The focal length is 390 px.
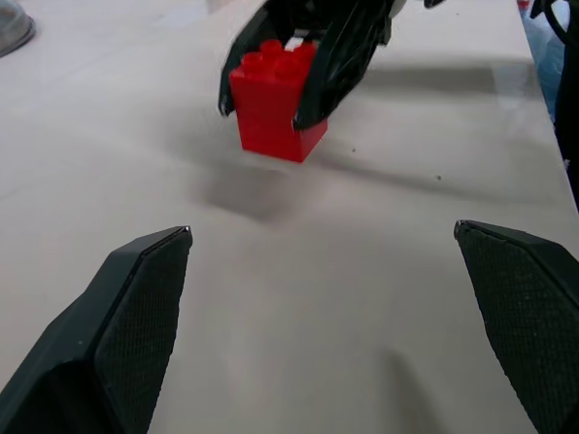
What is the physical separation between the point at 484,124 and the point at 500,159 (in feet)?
0.125

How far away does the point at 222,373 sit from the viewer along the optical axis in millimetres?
125

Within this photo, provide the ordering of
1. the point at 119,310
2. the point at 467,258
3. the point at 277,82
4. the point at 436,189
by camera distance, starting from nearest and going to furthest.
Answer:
1. the point at 119,310
2. the point at 467,258
3. the point at 277,82
4. the point at 436,189

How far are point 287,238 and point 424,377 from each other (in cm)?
8.1

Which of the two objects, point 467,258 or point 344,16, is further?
point 344,16

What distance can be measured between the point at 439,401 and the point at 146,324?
92 mm

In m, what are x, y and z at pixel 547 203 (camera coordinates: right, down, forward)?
(0.125, -0.007, 0.184)

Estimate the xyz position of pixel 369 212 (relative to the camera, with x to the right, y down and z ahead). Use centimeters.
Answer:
(3.8, -0.2, 18.4)

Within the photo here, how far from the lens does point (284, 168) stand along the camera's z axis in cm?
21.5

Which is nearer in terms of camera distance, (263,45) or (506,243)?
(506,243)

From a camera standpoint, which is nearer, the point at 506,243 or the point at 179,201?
the point at 506,243

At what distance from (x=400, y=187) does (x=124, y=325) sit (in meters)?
0.161

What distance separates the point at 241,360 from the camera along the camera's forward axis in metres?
0.128

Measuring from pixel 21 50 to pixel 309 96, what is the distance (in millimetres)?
438

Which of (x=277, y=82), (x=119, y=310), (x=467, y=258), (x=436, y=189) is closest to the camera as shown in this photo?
(x=119, y=310)

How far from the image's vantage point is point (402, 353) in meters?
0.128

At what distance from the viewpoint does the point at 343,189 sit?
19.8 centimetres

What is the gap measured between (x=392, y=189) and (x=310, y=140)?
0.051m

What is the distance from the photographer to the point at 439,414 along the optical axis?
0.113 metres

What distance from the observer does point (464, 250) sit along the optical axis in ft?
0.319

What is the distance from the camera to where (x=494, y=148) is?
0.220 meters

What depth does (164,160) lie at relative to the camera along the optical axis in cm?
23.0

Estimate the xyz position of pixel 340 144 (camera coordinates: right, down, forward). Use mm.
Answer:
(30, -43, 228)
